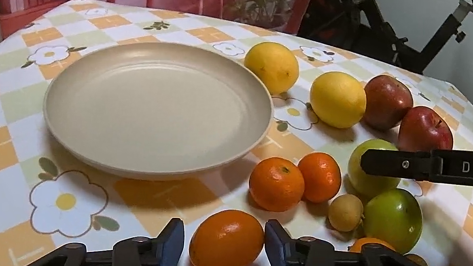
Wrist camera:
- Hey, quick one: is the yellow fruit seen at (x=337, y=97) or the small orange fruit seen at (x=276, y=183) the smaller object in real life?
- the small orange fruit
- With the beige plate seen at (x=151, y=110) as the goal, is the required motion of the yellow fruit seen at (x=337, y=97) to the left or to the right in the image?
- left
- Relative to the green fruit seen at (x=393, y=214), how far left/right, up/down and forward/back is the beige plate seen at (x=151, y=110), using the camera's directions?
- left by 0.176 meters; up by 0.078 meters; forward by 0.085 meters
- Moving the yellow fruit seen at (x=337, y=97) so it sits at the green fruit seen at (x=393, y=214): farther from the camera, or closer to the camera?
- closer
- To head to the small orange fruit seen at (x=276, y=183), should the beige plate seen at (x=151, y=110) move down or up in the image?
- down
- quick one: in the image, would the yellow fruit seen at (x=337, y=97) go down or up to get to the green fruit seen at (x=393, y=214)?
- down
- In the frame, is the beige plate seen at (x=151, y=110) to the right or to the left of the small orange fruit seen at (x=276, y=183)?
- left
